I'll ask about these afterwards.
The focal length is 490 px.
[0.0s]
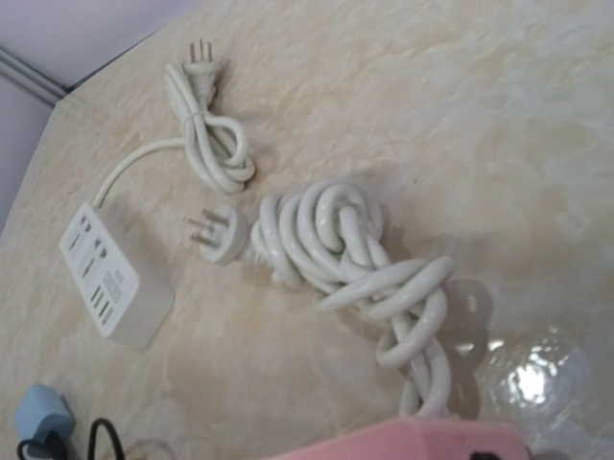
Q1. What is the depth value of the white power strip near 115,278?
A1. From where the picture was taken, the white power strip near 115,278 is about 32.2 cm away.

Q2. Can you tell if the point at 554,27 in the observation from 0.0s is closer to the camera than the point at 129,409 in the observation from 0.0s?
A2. yes

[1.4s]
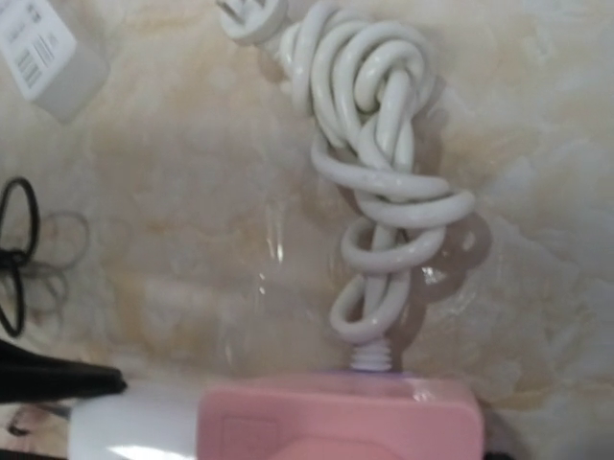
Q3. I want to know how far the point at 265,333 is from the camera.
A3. The point at 265,333 appears at a camera distance of 20.3 cm.

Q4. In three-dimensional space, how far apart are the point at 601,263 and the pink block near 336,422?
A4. The segment joining the point at 601,263 and the pink block near 336,422 has a length of 12.3 cm.

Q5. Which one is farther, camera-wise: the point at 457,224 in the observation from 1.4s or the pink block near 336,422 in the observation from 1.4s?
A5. Comparing how far the point at 457,224 in the observation from 1.4s and the pink block near 336,422 in the observation from 1.4s are from the camera, the farther is the point at 457,224 in the observation from 1.4s.

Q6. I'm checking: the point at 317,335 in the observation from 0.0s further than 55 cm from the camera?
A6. no

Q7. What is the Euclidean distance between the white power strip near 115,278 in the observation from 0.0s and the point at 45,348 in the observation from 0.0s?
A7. Between the white power strip near 115,278 in the observation from 0.0s and the point at 45,348 in the observation from 0.0s, the distance is 16.6 cm.

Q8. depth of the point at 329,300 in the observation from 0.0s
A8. The point at 329,300 in the observation from 0.0s appears at a camera distance of 20.1 cm.

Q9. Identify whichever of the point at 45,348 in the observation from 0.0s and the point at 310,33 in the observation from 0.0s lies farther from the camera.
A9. Seen from the camera, of the point at 45,348 in the observation from 0.0s and the point at 310,33 in the observation from 0.0s the further one is the point at 45,348 in the observation from 0.0s.

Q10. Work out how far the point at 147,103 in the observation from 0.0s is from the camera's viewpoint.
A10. From where the picture was taken, the point at 147,103 in the observation from 0.0s is about 47.9 cm away.

